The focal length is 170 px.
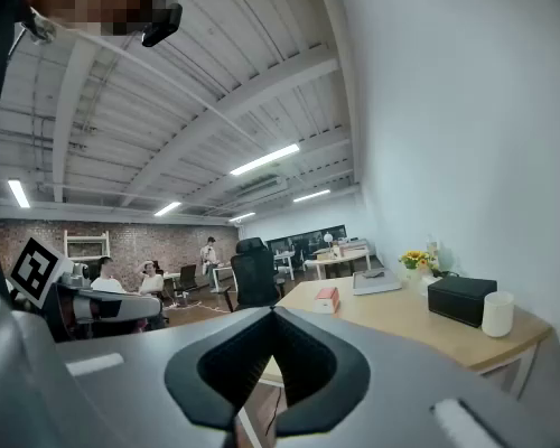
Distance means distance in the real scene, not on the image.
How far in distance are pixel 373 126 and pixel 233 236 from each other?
15.651 feet

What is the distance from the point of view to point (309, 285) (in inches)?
48.98

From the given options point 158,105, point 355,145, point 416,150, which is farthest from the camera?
point 355,145

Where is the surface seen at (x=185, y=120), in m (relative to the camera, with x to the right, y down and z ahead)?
(-1.349, -1.492, 2.017)

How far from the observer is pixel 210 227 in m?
6.30

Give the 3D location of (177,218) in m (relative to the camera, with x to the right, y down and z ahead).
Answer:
(-3.307, -0.168, 4.965)

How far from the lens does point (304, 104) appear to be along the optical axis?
2.22 meters

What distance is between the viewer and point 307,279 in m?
4.34

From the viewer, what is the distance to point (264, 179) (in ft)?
15.67

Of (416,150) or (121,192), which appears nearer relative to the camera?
(416,150)

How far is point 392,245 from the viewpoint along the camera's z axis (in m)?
2.26

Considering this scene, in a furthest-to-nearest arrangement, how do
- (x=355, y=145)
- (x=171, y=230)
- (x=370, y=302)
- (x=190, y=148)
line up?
(x=171, y=230) → (x=355, y=145) → (x=190, y=148) → (x=370, y=302)

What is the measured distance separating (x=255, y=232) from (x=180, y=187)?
8.728ft

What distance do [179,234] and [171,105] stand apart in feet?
14.88

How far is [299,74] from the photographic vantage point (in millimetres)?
1386

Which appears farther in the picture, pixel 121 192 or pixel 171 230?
pixel 171 230

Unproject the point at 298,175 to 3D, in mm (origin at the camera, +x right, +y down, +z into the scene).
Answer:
(552, -1452, 4915)

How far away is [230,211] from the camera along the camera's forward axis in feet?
17.85

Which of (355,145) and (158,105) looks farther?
(355,145)

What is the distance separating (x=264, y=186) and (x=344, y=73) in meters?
3.42

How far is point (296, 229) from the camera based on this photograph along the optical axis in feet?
17.55

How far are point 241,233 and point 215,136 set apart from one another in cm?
395.1

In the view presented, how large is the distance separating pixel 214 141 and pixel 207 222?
3.73 m
